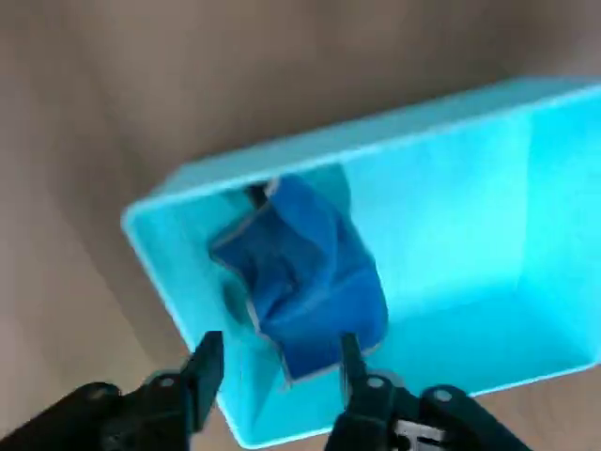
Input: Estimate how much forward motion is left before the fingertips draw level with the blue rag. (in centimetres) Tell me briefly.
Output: 14.3 cm ahead.
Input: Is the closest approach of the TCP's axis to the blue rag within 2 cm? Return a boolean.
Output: True
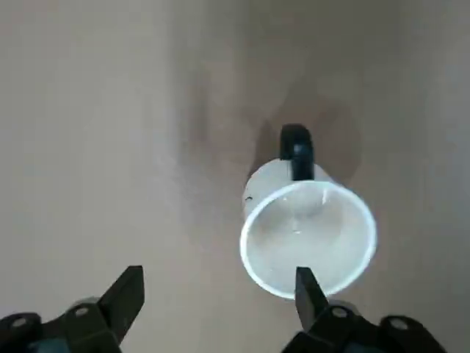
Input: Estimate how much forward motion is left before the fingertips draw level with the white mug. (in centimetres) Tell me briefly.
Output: 13.0 cm ahead.
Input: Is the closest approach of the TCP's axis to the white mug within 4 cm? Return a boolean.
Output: False
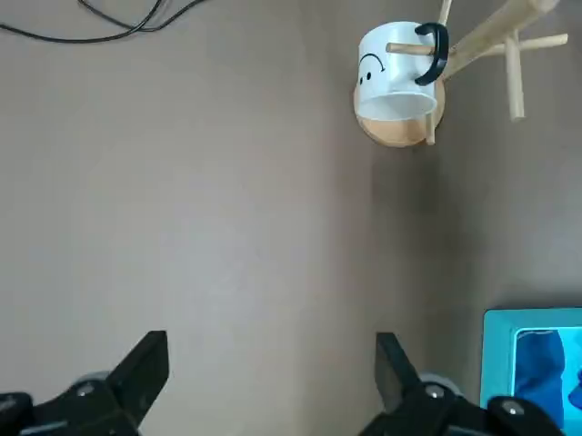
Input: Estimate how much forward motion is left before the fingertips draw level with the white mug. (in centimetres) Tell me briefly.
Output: 25.0 cm ahead.
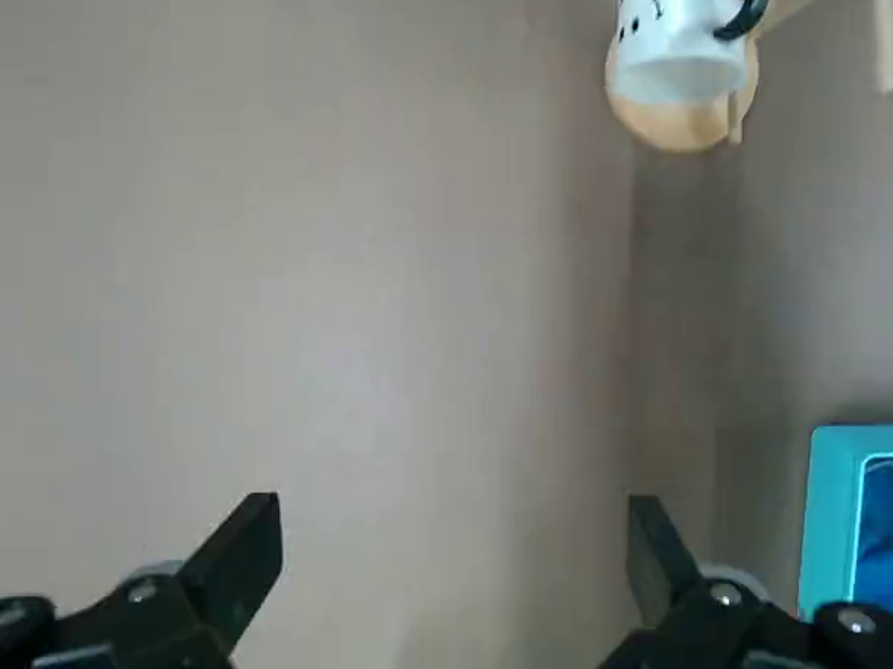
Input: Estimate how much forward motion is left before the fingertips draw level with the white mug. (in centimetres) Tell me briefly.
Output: 25.2 cm ahead.
